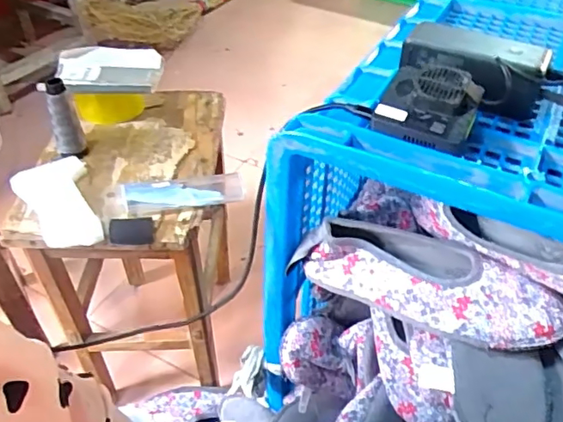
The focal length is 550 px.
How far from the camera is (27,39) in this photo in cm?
201.4

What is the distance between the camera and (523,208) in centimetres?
40.3

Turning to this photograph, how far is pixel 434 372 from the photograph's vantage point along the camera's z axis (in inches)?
19.89

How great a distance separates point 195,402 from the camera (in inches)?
35.43

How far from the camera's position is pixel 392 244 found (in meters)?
0.568

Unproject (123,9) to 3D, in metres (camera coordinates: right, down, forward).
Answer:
(-0.503, -0.640, 1.780)

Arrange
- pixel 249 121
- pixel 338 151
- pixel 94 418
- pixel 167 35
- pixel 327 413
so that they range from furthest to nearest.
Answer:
pixel 167 35 > pixel 249 121 > pixel 327 413 > pixel 338 151 > pixel 94 418

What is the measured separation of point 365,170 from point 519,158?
140 millimetres

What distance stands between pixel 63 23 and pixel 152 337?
1.416 m

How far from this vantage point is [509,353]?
496 millimetres

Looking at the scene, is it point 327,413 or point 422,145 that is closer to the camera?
point 422,145

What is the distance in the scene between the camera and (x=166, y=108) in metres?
0.869

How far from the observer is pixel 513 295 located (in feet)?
1.629

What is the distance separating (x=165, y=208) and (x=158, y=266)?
49.5 cm

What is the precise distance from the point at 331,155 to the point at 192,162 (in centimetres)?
37.9

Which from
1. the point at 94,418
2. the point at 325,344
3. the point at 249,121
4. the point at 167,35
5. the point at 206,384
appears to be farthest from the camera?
the point at 167,35

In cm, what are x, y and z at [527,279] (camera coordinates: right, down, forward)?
(22.1, 6.2, 48.8)

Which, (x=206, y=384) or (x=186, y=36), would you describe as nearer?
(x=206, y=384)

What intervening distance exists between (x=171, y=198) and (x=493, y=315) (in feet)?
1.335

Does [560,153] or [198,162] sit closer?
[560,153]

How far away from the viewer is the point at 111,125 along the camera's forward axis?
0.832 metres

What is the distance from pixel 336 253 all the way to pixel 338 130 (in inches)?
5.83

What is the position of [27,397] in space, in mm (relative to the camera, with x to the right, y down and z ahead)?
(-126, 93, 274)
